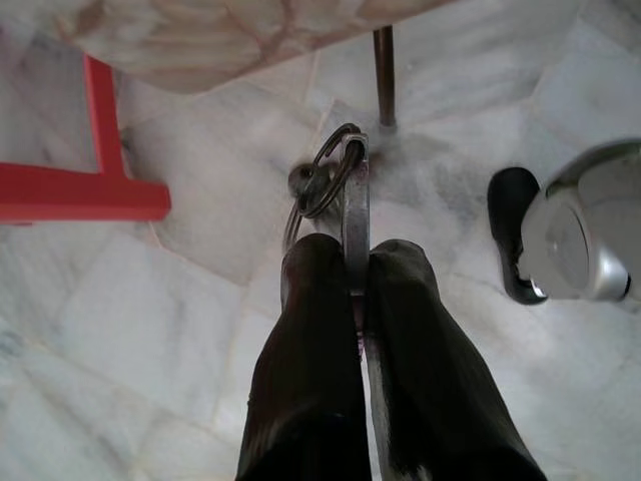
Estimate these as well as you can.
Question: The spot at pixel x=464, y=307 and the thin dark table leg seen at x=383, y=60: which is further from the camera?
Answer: spot at pixel x=464, y=307

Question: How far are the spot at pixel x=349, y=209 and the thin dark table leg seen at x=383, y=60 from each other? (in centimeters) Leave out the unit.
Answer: 43.9

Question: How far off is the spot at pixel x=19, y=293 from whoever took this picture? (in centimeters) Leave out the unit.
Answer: 81.1

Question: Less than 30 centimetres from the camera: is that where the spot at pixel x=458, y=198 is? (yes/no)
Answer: No

